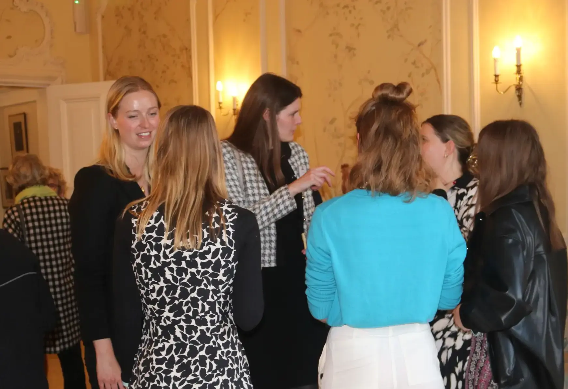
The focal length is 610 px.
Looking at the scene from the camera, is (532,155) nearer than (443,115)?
Yes

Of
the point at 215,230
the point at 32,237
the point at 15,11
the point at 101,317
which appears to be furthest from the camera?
the point at 15,11

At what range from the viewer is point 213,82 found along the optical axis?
6.36 meters

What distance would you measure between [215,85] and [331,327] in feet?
15.6

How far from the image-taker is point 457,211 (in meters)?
2.55

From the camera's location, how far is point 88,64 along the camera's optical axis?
758cm

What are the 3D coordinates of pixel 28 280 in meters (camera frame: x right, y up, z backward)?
(-0.75, -0.25, -1.79)

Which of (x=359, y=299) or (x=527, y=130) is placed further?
(x=527, y=130)

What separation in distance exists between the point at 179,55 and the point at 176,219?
540 cm

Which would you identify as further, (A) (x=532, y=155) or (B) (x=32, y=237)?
(B) (x=32, y=237)

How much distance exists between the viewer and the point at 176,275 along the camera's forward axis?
1.65 m

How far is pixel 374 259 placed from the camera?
177 cm

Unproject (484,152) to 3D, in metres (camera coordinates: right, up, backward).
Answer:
(0.73, 0.15, -2.21)

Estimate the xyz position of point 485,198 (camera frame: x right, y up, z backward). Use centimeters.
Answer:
(72, -2, -220)

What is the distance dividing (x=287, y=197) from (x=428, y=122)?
793 millimetres

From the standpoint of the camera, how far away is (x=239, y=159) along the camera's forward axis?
2.63 m

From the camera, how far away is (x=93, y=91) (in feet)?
21.5

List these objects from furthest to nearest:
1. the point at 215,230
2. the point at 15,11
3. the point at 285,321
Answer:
the point at 15,11 → the point at 285,321 → the point at 215,230

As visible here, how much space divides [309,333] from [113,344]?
3.37 feet

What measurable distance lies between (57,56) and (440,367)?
20.7ft

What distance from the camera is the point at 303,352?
272 centimetres

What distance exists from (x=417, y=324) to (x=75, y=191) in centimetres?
115

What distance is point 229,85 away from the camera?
6.16m
